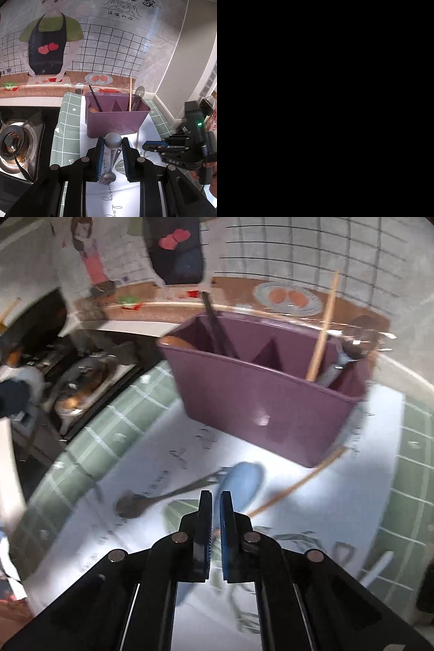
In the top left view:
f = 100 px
How far away from the viewer does the spot at pixel column 83, row 187 sit? In centimeters, please. Format: JSON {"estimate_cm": 4.8}
How far away from the viewer does the purple organizer at column 117, row 122 sit? In centimeters, please. Format: JSON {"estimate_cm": 27.8}
How far away from the viewer does the spot at pixel column 140, row 104 sit? In centimeters, please. Format: JSON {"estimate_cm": 33.4}
How far away from the viewer does the grey metal spoon at column 113, row 142 sit? In centimeters, please. Format: JSON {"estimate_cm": 10.7}
How far away from the viewer does the spot at pixel column 152, row 41 sit? In centimeters, please. Format: JSON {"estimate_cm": 33.0}
How far away from the viewer does the spot at pixel column 158, row 158 sit? In centimeters, please. Format: JSON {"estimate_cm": 28.3}
Check whether the distance from the camera to the spot at pixel column 103, row 106 is below 44 centimetres. Format: JSON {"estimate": true}
What's the distance from my viewpoint to the spot at pixel column 142, row 75? In centimeters, please. Format: JSON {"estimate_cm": 43.6}
